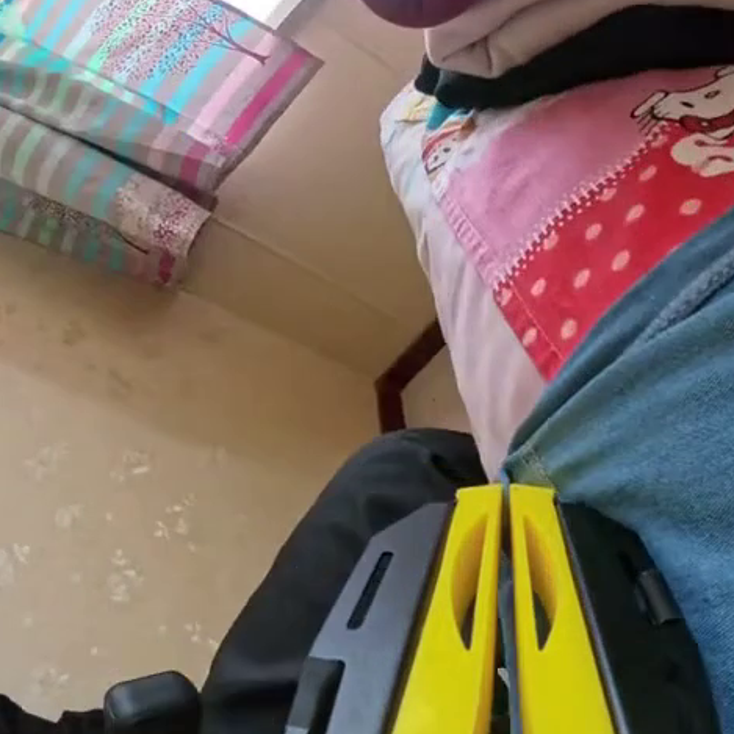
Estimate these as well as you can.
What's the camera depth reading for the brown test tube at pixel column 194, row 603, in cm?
I don't see a brown test tube.
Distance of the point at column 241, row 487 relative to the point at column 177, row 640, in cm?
41 cm
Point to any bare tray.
I can't tell, because I don't see any bare tray.
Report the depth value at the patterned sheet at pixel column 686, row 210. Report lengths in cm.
13 cm
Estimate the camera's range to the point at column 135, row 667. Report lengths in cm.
62 cm
